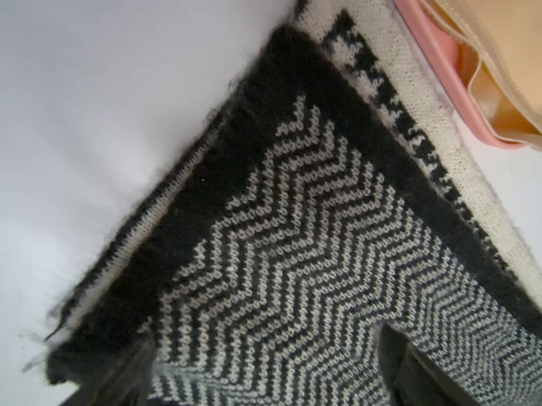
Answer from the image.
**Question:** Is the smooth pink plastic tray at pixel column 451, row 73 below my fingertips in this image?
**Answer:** no

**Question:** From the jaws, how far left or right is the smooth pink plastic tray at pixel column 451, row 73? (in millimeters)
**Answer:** 95 millimeters to the right

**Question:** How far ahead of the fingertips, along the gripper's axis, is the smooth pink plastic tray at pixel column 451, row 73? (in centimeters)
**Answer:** 7.6 centimeters

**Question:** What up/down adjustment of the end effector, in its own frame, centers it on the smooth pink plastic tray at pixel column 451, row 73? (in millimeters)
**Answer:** 91 millimeters up

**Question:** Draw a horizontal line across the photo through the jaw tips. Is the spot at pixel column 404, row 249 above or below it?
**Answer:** above

